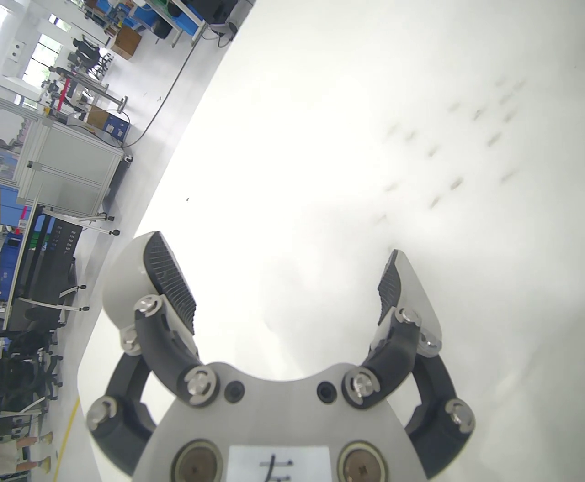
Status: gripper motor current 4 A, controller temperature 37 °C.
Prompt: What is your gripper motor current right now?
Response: It's 4 A.

Prompt: Distance, the surface at (245, 257) to the point near (69, 159) (cm)?
Response: 324.6

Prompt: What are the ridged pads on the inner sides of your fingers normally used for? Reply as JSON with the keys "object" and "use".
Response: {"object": "ridged finger pads", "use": "gripping objects without letting them slip"}

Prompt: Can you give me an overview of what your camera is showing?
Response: My open two-fingered gripper is in front of a large, mostly bare white surface with some dark smudges on it. Along the left side, tilted in the view, is a bright workshop or lab with equipment, boxes and a pale floor with a cable running across it.

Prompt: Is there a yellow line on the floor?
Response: Yes, there's a yellow line on the floor at the lower left.

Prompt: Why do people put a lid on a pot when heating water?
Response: A lid keeps the heat and steam in, so the water boils sooner.

